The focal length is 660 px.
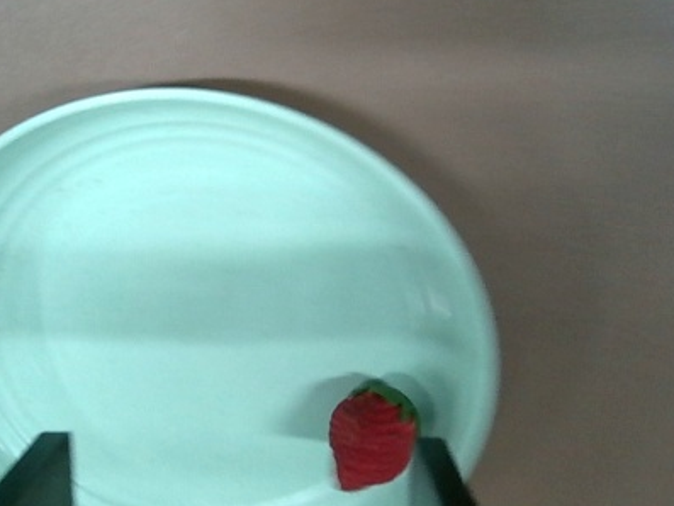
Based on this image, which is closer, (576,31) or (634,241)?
(576,31)

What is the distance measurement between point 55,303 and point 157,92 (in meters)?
0.091

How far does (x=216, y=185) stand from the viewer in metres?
0.204

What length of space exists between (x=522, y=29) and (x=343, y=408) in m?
0.131

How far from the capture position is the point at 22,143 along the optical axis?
18.4 centimetres

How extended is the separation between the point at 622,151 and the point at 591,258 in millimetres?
37

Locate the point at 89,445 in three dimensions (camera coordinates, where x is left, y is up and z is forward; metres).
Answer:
(0.095, -0.074, 0.246)

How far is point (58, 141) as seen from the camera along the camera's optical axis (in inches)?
7.45

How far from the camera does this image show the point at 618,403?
0.814 ft

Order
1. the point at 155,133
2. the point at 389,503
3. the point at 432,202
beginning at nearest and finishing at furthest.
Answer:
1. the point at 155,133
2. the point at 432,202
3. the point at 389,503

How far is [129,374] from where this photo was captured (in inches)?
9.21

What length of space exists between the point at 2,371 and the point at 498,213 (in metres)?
0.181

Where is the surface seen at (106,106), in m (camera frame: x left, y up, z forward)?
(0.064, 0.041, 0.176)

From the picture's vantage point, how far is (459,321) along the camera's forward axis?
21.3cm

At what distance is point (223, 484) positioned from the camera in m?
0.254

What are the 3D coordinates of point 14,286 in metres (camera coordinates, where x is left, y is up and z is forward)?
(0.110, -0.011, 0.216)

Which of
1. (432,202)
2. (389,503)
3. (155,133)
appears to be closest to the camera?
(155,133)

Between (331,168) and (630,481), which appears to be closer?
(331,168)

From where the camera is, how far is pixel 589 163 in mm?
210

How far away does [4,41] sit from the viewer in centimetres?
19.1

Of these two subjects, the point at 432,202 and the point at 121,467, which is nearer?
the point at 432,202

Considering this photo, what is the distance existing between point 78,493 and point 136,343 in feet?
0.232
